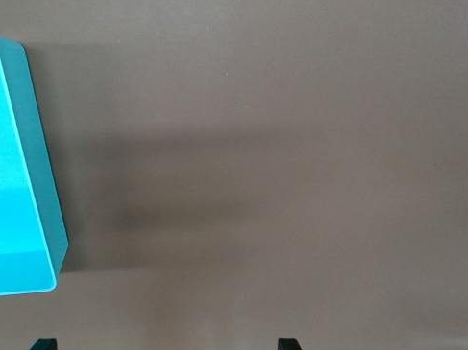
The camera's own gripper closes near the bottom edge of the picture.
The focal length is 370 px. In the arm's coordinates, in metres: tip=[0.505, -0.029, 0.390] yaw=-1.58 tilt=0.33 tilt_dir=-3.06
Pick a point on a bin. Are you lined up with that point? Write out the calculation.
Bin: pixel (36, 177)
Where the gripper would land: (174, 136)
Error right in the image ≈ -0.169 m
Error up in the image ≈ -0.027 m
Image right, in the arm's axes = (cos(yaw), sin(yaw)) = (cos(-1.58), sin(-1.58)) = (-0.009, -1.000)
Image up, in the arm's axes = (-sin(yaw), cos(yaw)) = (1.000, -0.009)
Move = error right × image right + error up × image up = -0.169 × (-0.009, -1.000) + (-0.027) × (1.000, -0.009) = (-0.025, 0.169) m
Target = tip + move = (0.505, -0.029) + (-0.025, 0.169) = (0.480, 0.140) m
Distance to move = √((-0.025)² + 0.169²) = 0.171 m
Lined up (within 0.02 m)? 0.171 ≥ 0.02, so no
